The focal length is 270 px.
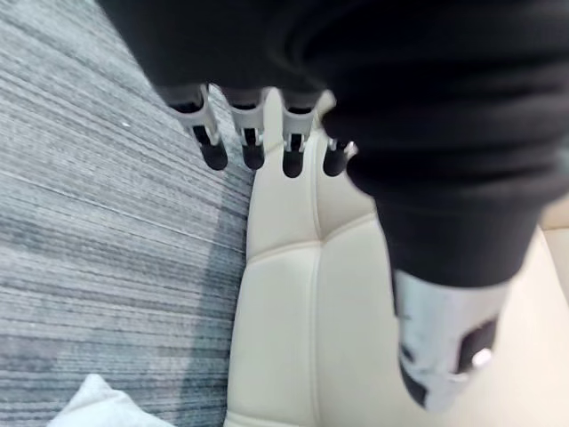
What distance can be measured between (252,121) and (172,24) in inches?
3.39

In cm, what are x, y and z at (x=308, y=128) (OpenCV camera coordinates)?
(0.9, -5.3, 15.3)

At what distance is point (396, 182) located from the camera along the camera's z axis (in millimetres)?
54

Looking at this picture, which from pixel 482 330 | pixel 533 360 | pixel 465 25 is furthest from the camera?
pixel 533 360

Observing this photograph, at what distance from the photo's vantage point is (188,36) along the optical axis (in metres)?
0.068

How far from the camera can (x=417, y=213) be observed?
54 mm

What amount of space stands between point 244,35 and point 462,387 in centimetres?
11.0

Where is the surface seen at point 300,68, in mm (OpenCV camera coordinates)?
(2, -38, 67)

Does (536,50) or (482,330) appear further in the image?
(482,330)

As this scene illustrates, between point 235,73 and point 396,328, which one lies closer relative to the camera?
point 235,73

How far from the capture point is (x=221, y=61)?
75mm

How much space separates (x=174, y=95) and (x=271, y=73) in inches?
1.59

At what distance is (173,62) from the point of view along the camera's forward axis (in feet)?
0.253

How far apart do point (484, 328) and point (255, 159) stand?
0.538ft

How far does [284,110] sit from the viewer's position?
0.139 meters

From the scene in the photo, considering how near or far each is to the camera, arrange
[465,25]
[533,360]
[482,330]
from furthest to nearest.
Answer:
[533,360]
[482,330]
[465,25]

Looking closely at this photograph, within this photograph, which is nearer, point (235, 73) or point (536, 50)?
point (536, 50)

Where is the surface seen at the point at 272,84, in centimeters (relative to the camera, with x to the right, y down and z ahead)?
(-0.6, -4.2, 8.2)

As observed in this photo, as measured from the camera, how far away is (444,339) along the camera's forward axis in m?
0.067

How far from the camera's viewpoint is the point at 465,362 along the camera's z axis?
0.069 metres

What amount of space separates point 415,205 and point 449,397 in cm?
6.6

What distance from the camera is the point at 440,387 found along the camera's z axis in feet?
0.250

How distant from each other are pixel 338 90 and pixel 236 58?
0.107 ft
